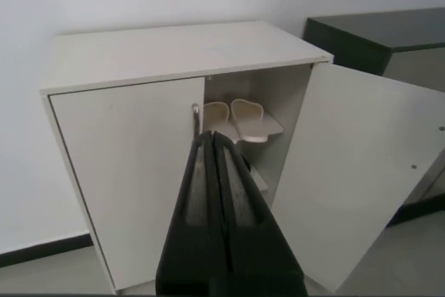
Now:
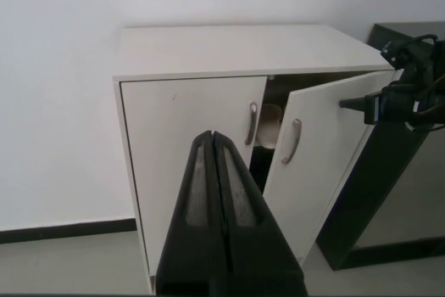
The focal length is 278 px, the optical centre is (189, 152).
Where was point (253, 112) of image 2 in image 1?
[195, 113]
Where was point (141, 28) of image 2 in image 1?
[77, 34]
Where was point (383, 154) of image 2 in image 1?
hidden
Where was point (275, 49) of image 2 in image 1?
[214, 49]
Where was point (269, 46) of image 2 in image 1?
[207, 45]
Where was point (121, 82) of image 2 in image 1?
[50, 95]
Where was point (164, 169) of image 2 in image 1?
[112, 180]
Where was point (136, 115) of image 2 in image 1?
[72, 128]
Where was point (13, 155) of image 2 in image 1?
out of view
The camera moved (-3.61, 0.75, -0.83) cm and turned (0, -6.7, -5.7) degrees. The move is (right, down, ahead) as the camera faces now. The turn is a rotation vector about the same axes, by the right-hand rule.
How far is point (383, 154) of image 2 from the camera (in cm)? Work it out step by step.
In image 1: hidden, so can't triangulate
Depth ≈ 69.4 cm
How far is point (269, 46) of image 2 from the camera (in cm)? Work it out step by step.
In image 1: (207, 45)
Lens distortion: small
Corrected for the turn = (207, 45) rotated by (0, 6.7, 5.7) degrees = (251, 47)
Parallax in x = 251 - 269 = -18 px
Pixels from centre = 251 - 189 = 62 px
Depth = (focal length × move right - pixels from centre × move ahead) / parallax = (278 × (-3.61) - 62 × (-0.83)) / (-18) = (-1003.58 - (-51.46)) / (-18) = -952.12 / (-18) = 52.9 cm
